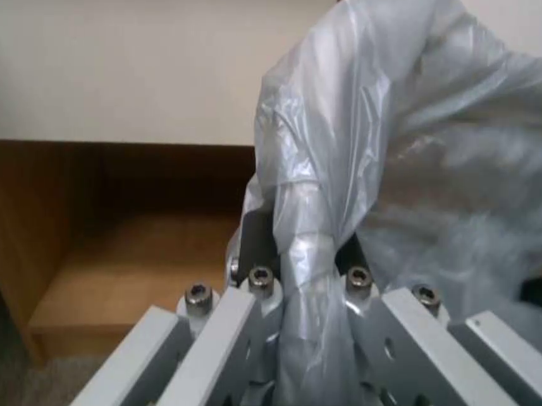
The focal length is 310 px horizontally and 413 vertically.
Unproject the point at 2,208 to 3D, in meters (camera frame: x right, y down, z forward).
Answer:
(-0.325, 0.005, 0.360)

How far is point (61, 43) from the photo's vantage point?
259 millimetres

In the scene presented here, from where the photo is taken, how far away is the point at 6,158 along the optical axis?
0.366 m

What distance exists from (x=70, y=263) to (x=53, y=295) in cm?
5.2

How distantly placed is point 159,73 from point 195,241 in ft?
1.000

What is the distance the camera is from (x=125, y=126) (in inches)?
11.55

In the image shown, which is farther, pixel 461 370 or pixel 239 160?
pixel 239 160

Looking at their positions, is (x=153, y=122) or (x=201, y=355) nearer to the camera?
(x=201, y=355)

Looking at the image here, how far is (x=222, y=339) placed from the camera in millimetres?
76

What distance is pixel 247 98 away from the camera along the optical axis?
0.957 feet

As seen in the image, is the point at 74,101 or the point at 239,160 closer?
the point at 74,101

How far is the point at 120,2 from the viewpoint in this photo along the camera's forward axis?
0.249 m

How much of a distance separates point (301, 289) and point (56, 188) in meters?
0.509

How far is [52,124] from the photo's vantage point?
28.8 centimetres

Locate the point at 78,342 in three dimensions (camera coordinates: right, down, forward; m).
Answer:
(-0.276, 0.150, 0.431)

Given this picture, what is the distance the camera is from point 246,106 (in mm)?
295

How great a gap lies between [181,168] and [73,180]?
205 millimetres

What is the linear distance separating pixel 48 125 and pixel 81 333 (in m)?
0.237

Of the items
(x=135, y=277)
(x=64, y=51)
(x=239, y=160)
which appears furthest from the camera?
(x=239, y=160)

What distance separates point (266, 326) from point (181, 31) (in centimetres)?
22.9

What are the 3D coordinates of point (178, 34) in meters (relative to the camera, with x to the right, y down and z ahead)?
(-0.080, -0.109, 0.262)

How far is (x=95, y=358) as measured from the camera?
17.50 inches

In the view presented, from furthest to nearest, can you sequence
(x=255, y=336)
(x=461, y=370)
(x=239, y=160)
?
(x=239, y=160) → (x=255, y=336) → (x=461, y=370)
